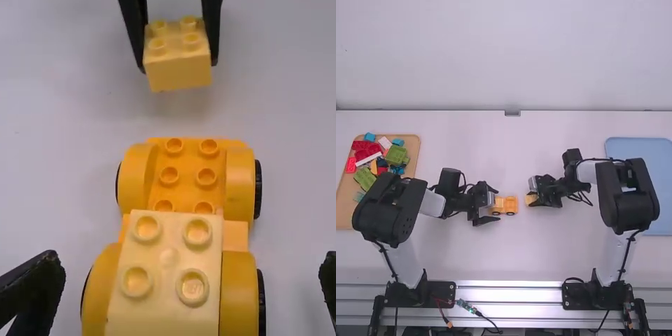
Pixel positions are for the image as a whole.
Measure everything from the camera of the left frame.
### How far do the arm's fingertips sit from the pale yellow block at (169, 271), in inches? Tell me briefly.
The pale yellow block at (169, 271) is 0.4 inches away.

